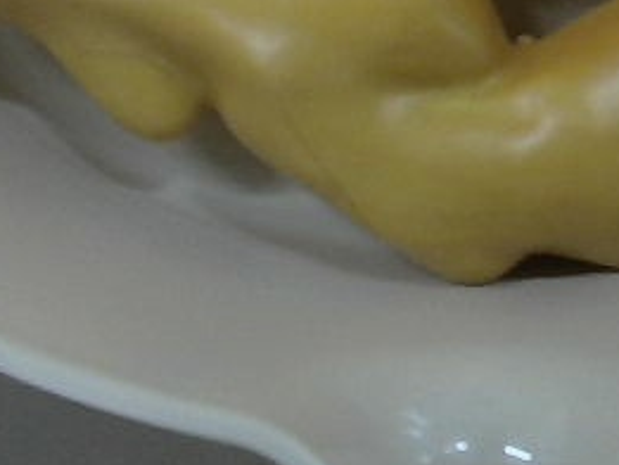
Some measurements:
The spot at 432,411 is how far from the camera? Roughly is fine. Close to 14 centimetres.
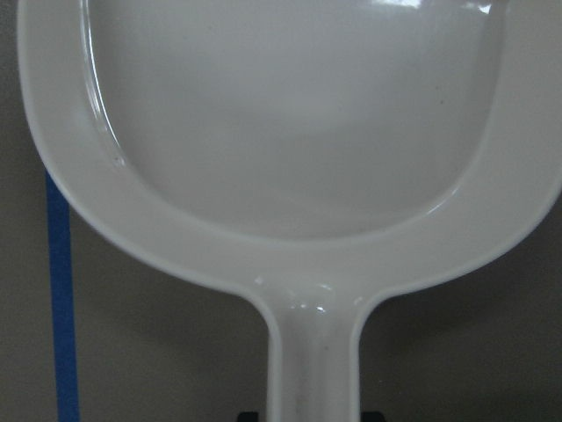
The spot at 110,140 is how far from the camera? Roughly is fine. Close to 18 centimetres.
